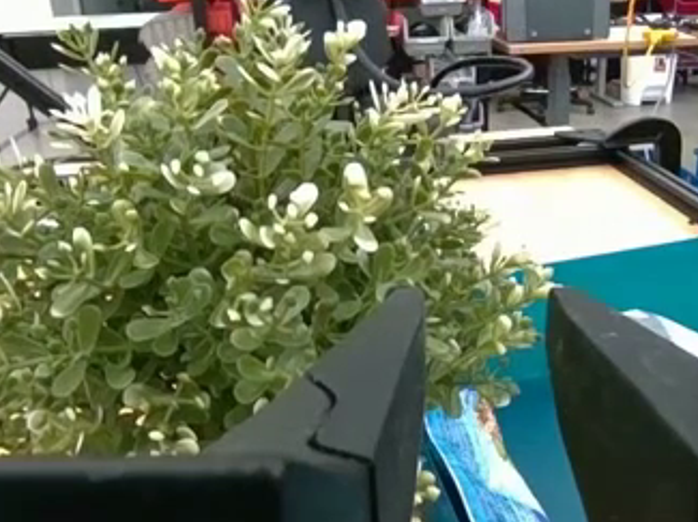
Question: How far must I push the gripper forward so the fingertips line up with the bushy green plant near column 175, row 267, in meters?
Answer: 0.056

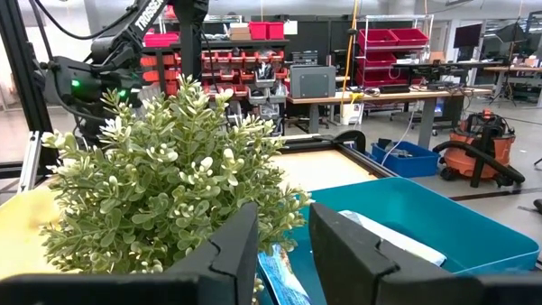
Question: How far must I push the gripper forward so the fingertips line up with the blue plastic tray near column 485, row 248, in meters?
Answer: 0.161

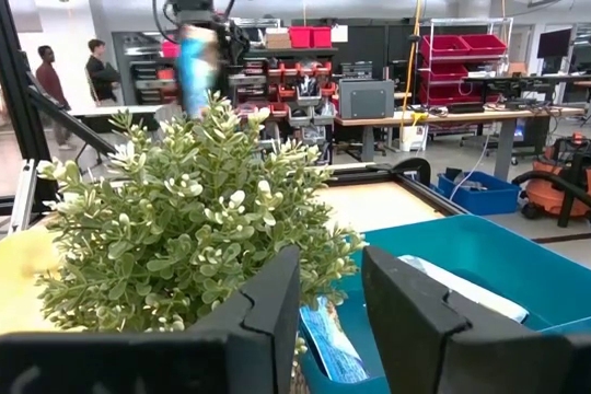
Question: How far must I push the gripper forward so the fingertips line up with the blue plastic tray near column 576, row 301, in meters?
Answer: 0.161

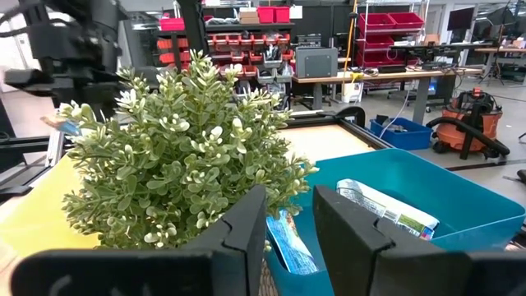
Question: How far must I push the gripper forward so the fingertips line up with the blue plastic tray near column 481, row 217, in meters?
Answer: 0.157

